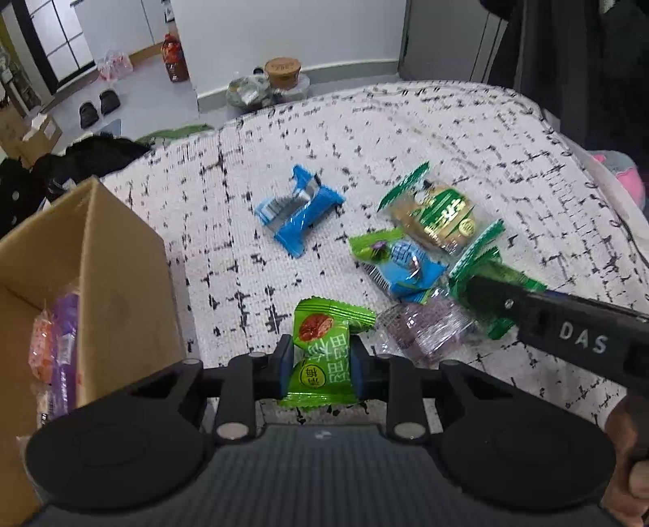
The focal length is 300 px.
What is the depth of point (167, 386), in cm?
8.1
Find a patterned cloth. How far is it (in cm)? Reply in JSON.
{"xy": [239, 288], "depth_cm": 19.9}
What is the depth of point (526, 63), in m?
0.263
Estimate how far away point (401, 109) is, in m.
0.274
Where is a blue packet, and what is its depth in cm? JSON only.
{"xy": [287, 216], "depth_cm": 19.9}
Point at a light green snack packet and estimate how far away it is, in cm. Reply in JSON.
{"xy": [323, 324], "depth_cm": 14.3}
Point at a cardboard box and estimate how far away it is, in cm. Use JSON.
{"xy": [89, 238], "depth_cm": 10.9}
